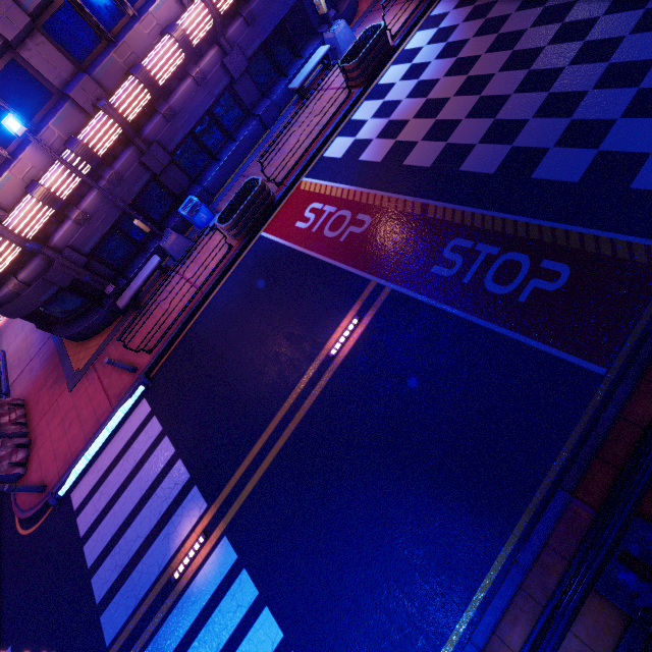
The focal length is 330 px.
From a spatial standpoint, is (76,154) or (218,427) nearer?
(218,427)

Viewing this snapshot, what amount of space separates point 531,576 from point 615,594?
0.91 m

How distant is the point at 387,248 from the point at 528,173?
3598 millimetres

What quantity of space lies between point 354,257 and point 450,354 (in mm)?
3940

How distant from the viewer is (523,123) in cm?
835

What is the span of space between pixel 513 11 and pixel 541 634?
51.5 ft

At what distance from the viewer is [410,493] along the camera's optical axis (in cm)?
592

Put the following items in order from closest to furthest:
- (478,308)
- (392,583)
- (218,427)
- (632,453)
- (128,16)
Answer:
(632,453) < (392,583) < (478,308) < (218,427) < (128,16)

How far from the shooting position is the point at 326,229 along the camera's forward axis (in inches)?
403

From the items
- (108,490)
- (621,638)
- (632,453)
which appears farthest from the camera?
(108,490)

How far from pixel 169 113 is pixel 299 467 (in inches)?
518

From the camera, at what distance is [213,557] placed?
722 cm

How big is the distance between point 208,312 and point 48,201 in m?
5.88

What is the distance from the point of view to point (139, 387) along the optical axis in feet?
36.3

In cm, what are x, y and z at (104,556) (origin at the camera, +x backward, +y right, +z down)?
(-874, -594, 619)

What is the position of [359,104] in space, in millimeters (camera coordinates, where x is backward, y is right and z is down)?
(-12531, 1273, -8517)

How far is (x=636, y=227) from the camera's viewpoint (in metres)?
6.05

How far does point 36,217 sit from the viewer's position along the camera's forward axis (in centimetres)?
1029

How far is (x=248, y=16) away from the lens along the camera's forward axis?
41.2 feet

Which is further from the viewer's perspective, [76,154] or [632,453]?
[76,154]

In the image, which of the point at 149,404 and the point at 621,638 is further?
the point at 149,404

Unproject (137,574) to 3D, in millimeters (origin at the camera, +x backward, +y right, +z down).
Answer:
(-8000, -4637, 6088)

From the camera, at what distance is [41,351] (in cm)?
1630
